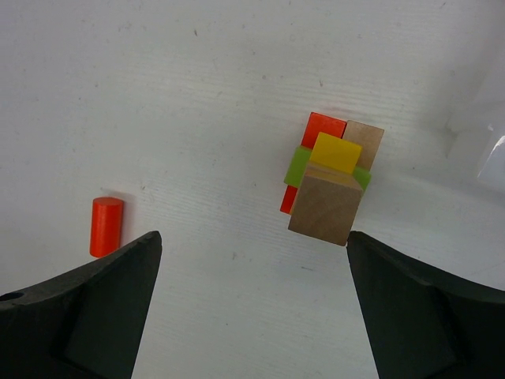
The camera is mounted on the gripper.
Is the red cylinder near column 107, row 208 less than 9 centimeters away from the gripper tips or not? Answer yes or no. No
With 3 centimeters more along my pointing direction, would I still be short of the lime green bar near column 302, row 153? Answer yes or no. Yes
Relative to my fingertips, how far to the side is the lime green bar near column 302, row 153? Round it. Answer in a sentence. Measured sideways from the fingers, the position of the lime green bar near column 302, row 153 is 3 centimeters to the right.
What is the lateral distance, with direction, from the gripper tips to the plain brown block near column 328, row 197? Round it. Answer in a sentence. To be in line with the plain brown block near column 328, row 197, the fingertips should slide 3 centimeters to the right.
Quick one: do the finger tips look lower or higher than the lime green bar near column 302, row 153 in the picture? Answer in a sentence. The finger tips are lower in the picture.
